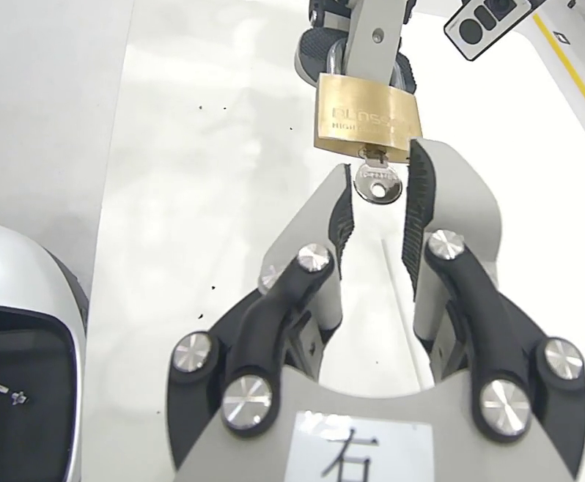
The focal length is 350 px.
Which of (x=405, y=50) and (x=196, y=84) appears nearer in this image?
(x=196, y=84)

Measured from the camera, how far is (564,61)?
5.497ft

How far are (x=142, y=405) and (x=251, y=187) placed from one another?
172 millimetres

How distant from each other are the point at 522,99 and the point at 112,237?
51.5cm

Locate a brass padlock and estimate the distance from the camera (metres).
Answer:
(366, 123), 0.136 metres

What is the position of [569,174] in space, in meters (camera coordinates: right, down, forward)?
(0.353, -0.078, 0.387)

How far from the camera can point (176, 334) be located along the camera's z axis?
10.81 inches

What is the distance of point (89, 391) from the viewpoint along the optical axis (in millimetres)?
257

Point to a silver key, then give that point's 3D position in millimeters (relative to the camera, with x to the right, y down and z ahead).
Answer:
[377,182], at (35, -24, 140)

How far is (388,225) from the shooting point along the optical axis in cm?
32.5

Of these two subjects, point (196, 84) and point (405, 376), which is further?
point (196, 84)

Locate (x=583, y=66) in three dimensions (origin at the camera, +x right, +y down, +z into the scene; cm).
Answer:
(178.3, -103.9, 169.6)

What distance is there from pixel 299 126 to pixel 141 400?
25.5cm

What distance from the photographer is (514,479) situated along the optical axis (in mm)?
54

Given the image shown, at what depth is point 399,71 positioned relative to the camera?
0.521 ft

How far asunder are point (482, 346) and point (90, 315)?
269mm

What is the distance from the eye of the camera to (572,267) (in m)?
0.34

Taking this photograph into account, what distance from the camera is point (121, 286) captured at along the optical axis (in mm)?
280

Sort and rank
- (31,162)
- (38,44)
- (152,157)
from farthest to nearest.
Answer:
(38,44) → (31,162) → (152,157)
